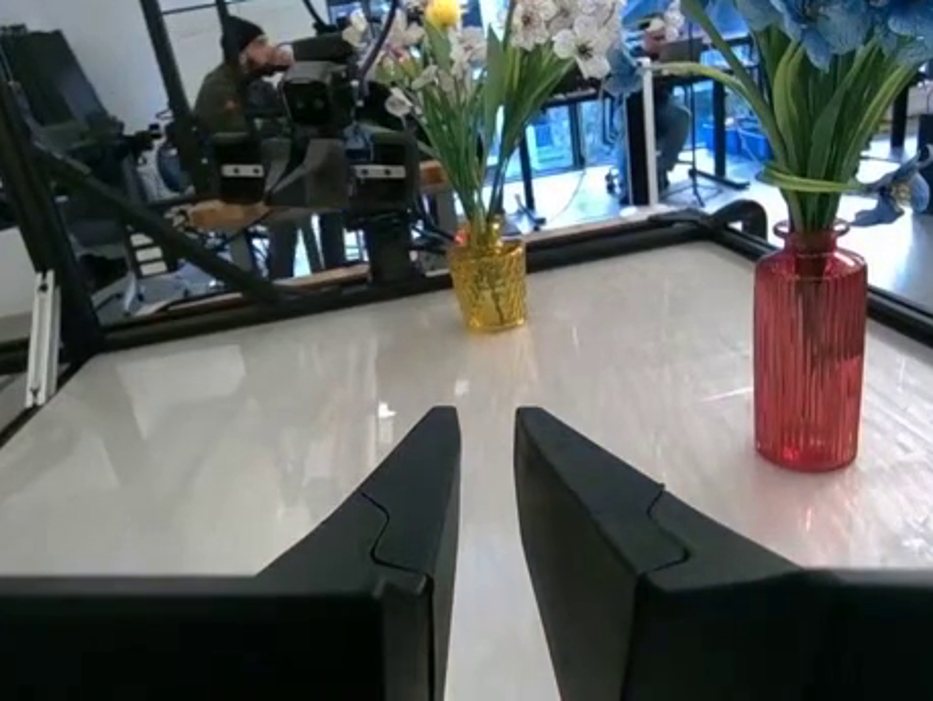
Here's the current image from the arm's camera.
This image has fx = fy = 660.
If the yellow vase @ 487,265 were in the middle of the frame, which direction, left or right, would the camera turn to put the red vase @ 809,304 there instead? right
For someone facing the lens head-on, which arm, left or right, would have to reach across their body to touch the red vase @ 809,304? right
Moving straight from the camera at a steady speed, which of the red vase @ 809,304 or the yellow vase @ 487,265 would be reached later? the yellow vase
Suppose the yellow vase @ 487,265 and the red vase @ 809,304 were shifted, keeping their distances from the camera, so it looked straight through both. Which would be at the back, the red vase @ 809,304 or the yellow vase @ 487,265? the yellow vase
